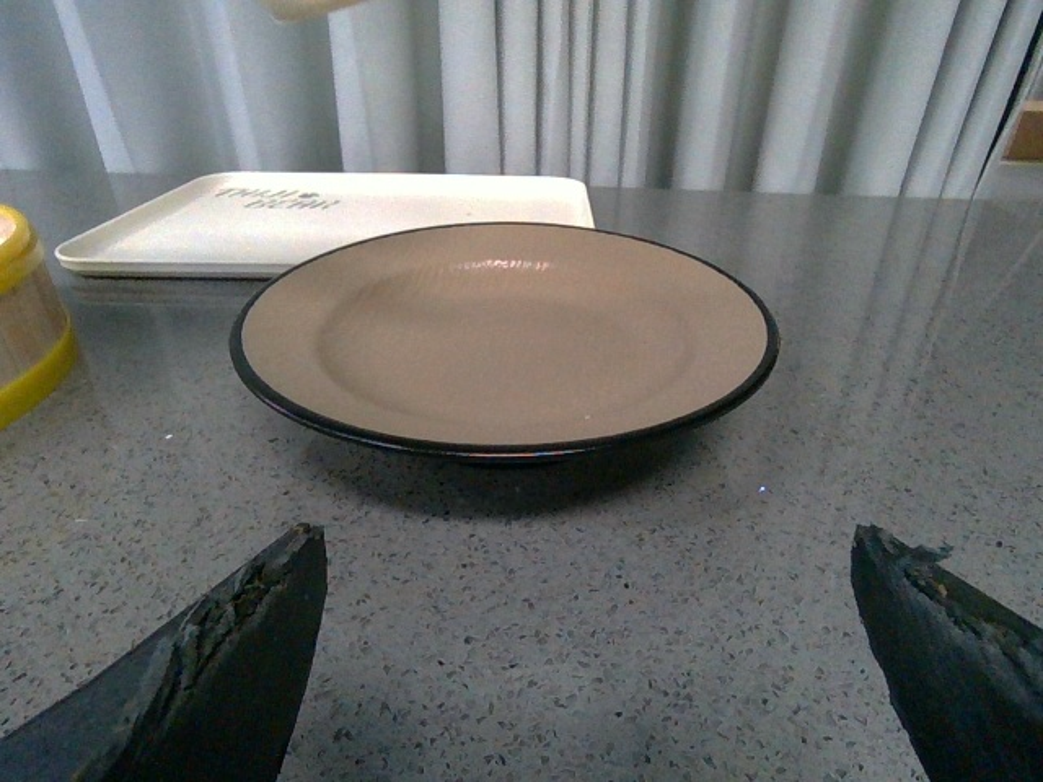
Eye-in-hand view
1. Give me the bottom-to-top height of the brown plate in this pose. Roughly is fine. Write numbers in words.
Two inches.
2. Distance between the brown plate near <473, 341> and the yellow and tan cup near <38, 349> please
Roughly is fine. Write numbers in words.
Eight inches.
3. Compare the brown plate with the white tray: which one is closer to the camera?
The brown plate.
